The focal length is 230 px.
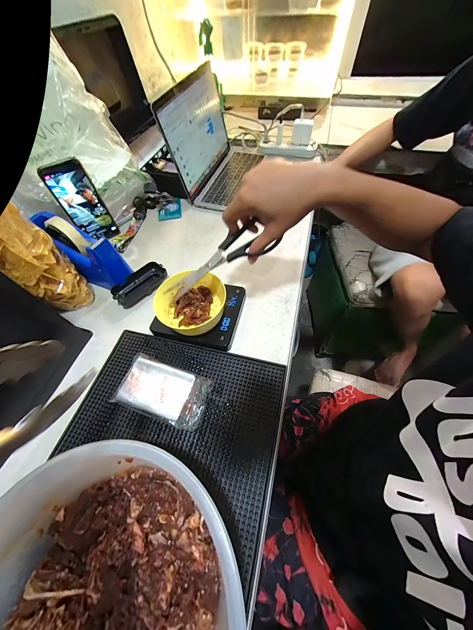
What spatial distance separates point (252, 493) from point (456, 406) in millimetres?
239

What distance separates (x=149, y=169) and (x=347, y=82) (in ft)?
2.83

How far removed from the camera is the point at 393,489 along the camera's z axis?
9.38 inches

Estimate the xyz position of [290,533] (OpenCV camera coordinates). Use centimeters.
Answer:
(9.6, 38.5, 40.0)

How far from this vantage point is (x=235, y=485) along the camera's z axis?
0.28 meters

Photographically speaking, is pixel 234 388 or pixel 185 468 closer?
pixel 185 468

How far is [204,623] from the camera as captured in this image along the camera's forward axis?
0.20 meters

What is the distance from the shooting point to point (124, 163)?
1.729 feet

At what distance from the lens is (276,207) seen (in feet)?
0.88

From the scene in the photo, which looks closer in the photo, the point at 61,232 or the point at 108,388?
the point at 108,388

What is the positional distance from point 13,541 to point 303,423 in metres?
0.43

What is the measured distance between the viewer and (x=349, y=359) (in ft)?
3.64

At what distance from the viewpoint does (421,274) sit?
0.53 metres

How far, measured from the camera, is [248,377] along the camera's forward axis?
0.36 meters

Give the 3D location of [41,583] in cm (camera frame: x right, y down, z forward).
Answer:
(-18.0, 24.8, 20.9)

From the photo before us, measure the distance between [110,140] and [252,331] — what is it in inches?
22.25

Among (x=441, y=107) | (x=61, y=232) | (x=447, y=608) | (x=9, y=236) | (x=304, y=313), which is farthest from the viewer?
(x=304, y=313)

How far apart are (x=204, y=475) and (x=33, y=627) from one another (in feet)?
0.58

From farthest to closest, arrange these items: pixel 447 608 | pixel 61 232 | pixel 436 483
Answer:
pixel 61 232
pixel 436 483
pixel 447 608

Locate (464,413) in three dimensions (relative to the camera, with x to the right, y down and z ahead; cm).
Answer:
(21.4, 9.2, 21.3)

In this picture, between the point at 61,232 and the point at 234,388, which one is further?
the point at 61,232

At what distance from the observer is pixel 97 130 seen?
0.50m

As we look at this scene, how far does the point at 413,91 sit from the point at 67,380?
159.4 cm
